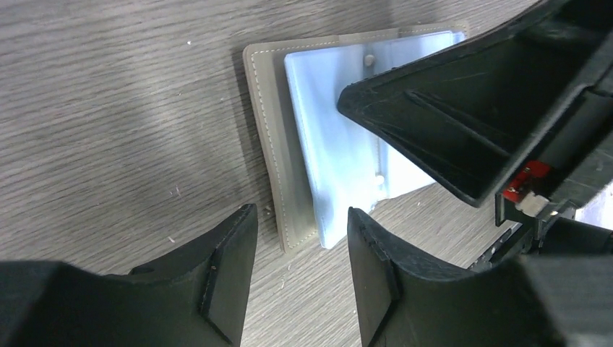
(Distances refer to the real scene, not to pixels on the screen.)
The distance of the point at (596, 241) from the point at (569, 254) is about 28 mm.
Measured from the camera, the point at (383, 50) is 177 mm away.
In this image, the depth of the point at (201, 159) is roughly 141 mm.
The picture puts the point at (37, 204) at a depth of 112 mm.
